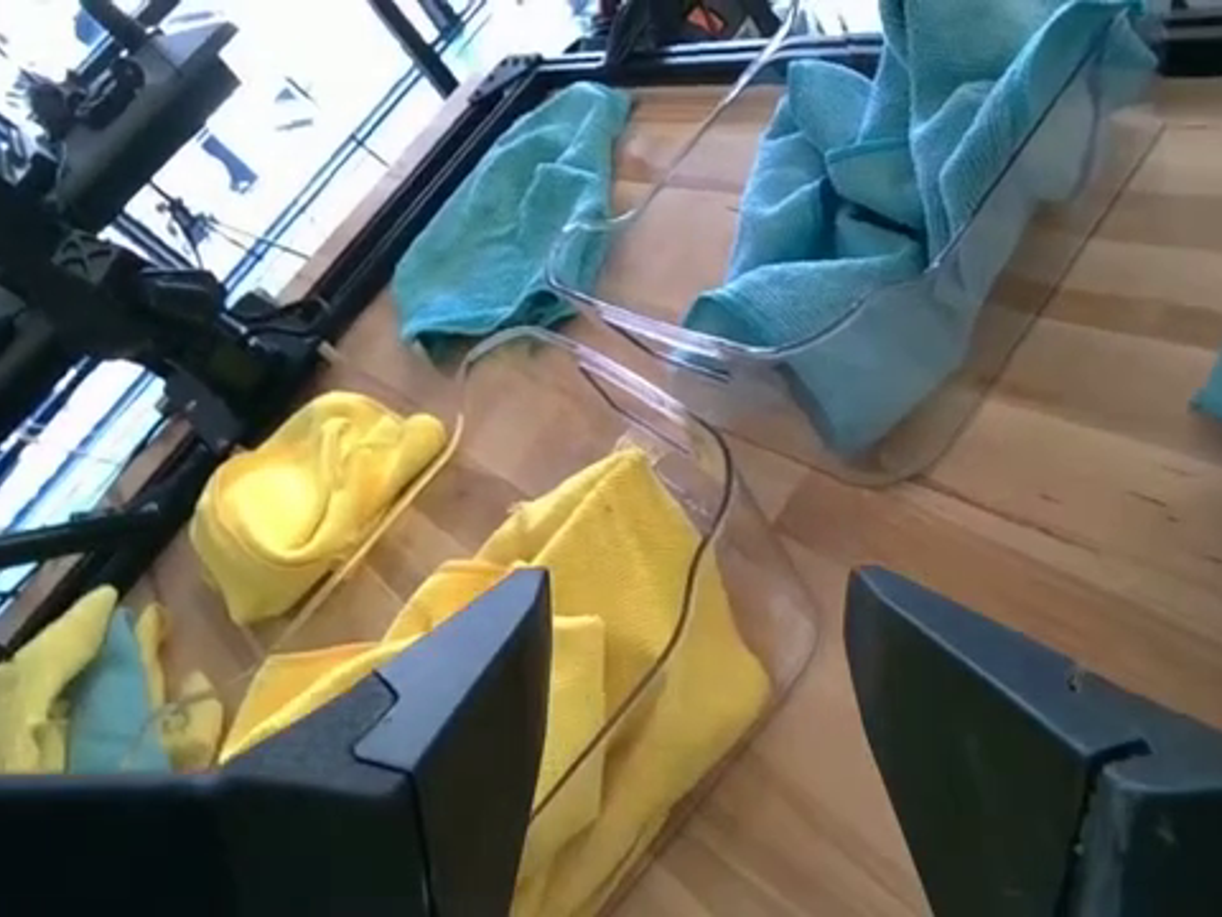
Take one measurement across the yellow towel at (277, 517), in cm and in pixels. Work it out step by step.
Physical size ≈ 15.4 cm
Endpoints: (209, 574), (399, 416)
Size in pixels = √((399 − 209)² + (574 − 416)²) = 247 px
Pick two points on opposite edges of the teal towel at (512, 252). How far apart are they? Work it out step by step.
Physical size ≈ 24.5 cm
Endpoints: (431, 352), (630, 107)
Size in pixels = √((630 − 431)² + (352 − 107)²) = 316 px
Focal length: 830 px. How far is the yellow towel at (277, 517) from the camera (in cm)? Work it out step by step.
Distance from the camera = focal length × physical size ÷ size in pixels = 830 × 15.4 ÷ 247 = 51.7 cm
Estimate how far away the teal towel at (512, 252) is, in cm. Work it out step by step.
Distance from the camera = focal length × physical size ÷ size in pixels = 830 × 24.5 ÷ 316 = 64.4 cm
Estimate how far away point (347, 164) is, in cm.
349.5
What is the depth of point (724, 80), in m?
0.587
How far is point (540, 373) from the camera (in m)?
0.511
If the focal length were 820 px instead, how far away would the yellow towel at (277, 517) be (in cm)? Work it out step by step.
Distance from the camera = focal length × physical size ÷ size in pixels = 820 × 15.4 ÷ 247 = 51.1 cm
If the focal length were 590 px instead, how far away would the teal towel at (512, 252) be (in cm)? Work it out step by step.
Distance from the camera = focal length × physical size ÷ size in pixels = 590 × 24.5 ÷ 316 = 45.7 cm
